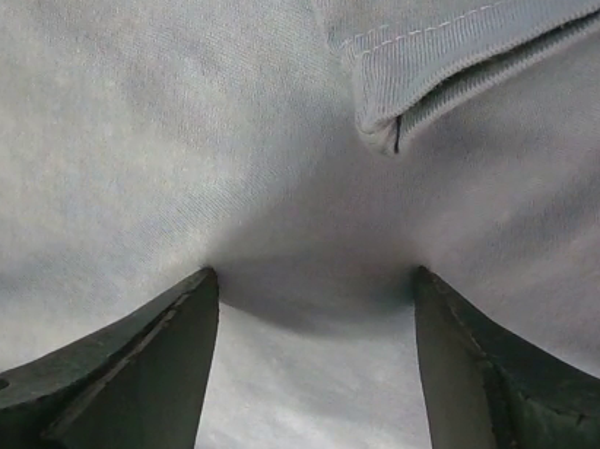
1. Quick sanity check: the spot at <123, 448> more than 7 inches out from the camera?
no
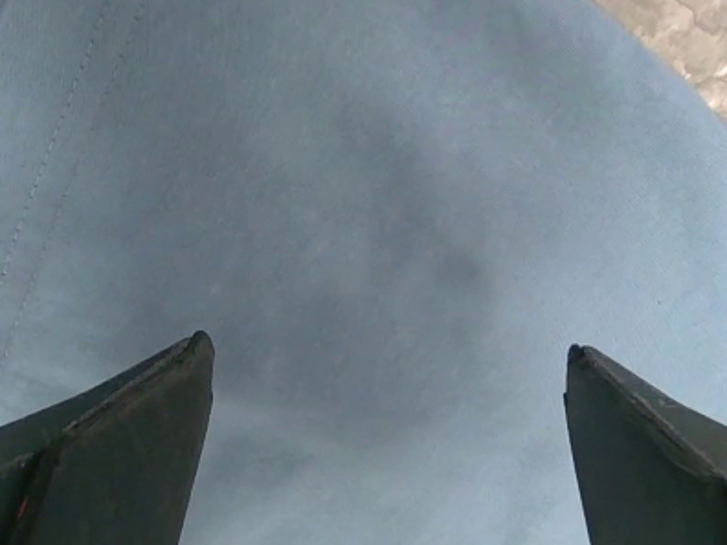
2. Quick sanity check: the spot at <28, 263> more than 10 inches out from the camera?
no
